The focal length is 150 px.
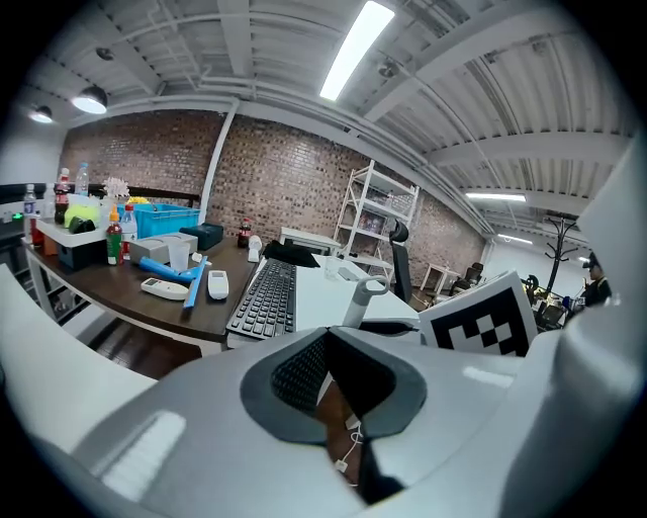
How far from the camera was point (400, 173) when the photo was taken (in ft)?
8.72

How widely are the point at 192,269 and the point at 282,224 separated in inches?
80.29

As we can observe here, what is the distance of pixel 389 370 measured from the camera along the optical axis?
0.06 m

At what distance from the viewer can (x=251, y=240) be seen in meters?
0.76

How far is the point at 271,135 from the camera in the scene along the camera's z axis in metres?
1.88

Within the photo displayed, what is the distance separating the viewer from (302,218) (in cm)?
239.2

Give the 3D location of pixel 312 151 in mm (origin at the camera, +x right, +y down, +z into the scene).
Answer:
(-184, -1685, 2149)

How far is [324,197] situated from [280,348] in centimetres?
256.2

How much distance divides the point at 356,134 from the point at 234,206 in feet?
7.62

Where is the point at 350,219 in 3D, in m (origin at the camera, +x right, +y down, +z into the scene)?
(0.456, -0.664, 2.620)

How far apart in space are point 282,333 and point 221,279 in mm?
249

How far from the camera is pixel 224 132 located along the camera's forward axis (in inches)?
60.49

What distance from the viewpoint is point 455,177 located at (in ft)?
9.02

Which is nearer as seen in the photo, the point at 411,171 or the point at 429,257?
the point at 411,171

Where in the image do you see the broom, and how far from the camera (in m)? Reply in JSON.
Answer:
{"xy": [365, 300], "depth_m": 0.169}

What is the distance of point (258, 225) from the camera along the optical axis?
2.18m

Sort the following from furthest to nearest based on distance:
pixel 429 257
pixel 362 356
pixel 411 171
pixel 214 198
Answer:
1. pixel 429 257
2. pixel 411 171
3. pixel 214 198
4. pixel 362 356

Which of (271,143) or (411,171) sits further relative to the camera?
(411,171)
